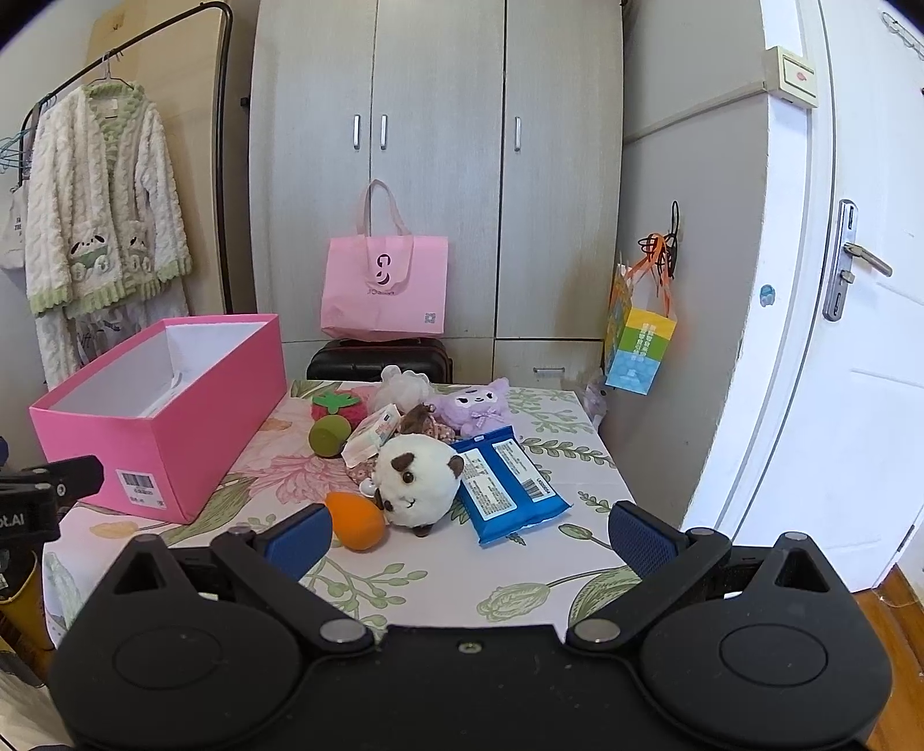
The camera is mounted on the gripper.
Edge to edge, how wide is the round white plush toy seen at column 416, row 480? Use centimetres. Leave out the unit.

6.7

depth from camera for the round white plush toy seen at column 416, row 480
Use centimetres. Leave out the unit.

30.9

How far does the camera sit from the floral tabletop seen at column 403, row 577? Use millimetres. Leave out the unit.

298

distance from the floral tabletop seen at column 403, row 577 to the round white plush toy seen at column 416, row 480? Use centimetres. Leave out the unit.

7.4

